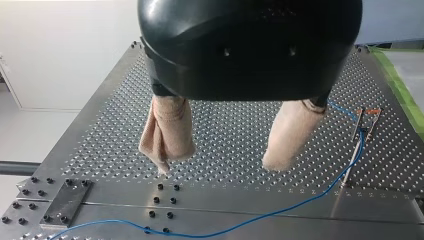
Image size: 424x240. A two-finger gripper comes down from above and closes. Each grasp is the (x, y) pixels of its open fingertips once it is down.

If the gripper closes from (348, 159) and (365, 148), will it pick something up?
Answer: Yes

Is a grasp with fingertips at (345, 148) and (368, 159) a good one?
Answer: Yes

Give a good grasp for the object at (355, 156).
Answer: [[347, 149], [365, 158]]

